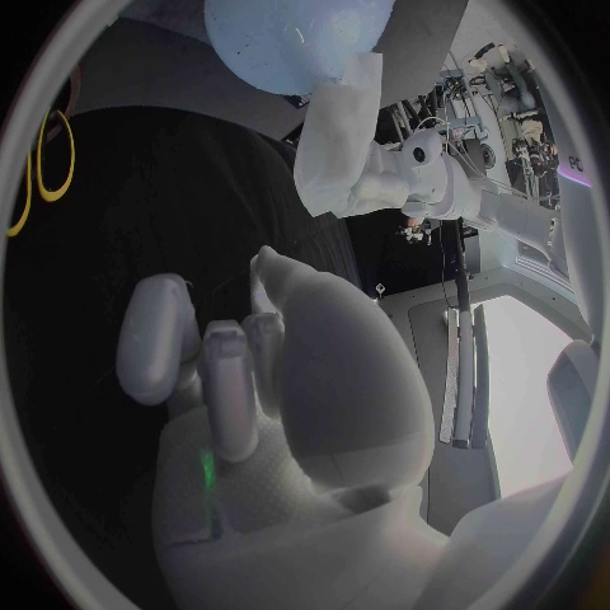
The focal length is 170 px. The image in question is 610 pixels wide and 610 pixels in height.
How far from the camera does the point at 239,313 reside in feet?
2.08

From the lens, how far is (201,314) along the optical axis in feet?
1.62

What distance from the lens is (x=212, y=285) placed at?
0.55 metres
